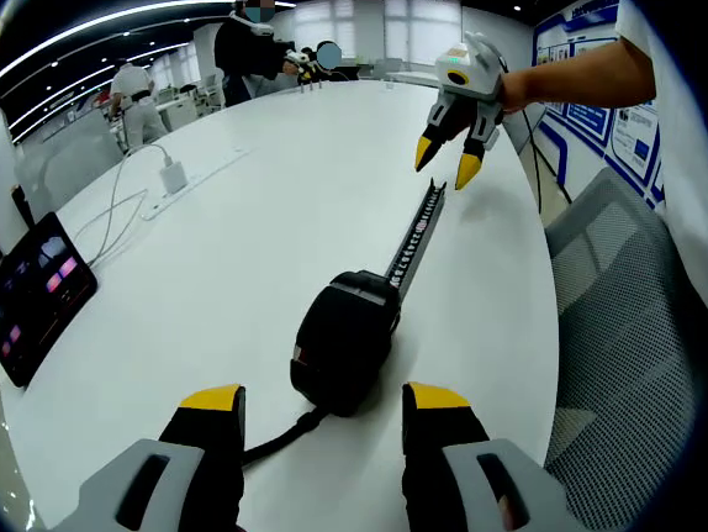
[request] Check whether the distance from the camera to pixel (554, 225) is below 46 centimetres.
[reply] yes
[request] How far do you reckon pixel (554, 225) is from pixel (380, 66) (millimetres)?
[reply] around 4401 millimetres
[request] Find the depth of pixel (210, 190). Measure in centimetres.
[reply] around 37.7 centimetres
